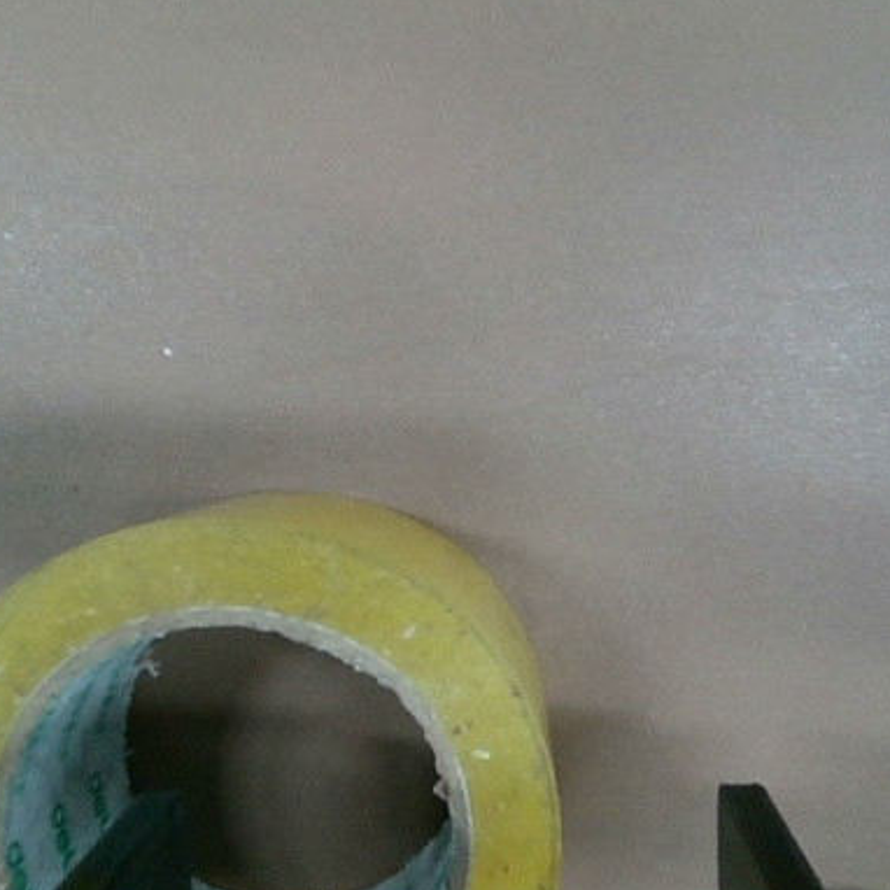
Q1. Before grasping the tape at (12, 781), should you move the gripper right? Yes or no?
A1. No

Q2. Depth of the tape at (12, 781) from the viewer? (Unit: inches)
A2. 5.7

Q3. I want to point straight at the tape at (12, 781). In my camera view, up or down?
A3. up

